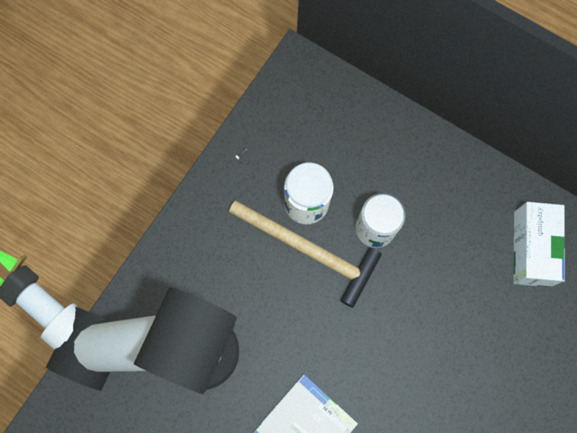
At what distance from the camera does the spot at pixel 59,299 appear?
2.06 m

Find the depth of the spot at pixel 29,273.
1.20 m

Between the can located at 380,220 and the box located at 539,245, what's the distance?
0.29 m

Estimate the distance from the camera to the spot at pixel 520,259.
1.27 m

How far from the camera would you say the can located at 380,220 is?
1.21 m

